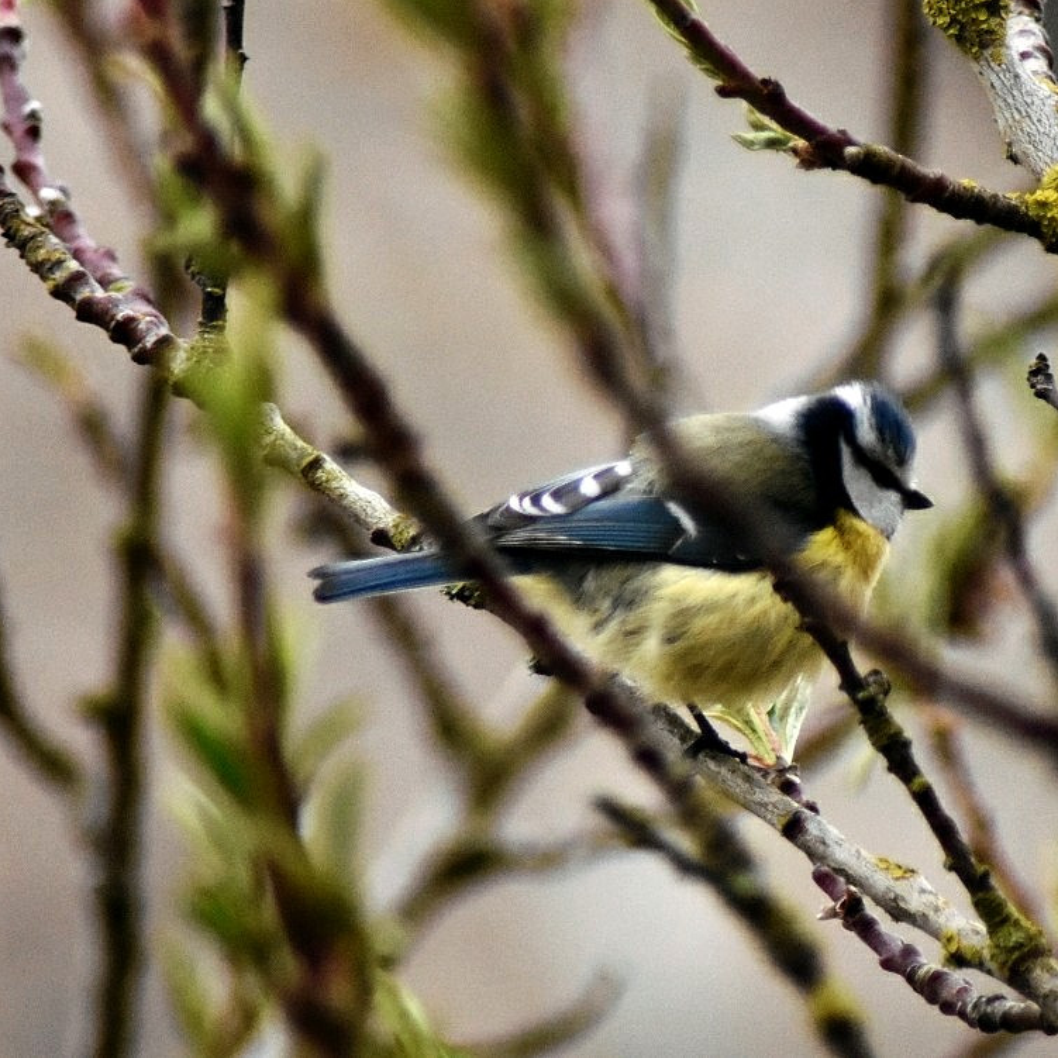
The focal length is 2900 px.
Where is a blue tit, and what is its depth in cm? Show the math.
Pixel: (689, 565)
Edges: (319, 598), (926, 502)
Span in pixels = √((926 − 319)² + (598 − 502)²) = 615 px
Real span ≈ 11.0 cm
Distance = focal length × real span / span in pixels = 2900 × 11.0 / 615 = 51.9 cm
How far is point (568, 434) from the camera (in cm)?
60.1
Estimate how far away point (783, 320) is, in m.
0.649
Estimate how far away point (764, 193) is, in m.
0.660
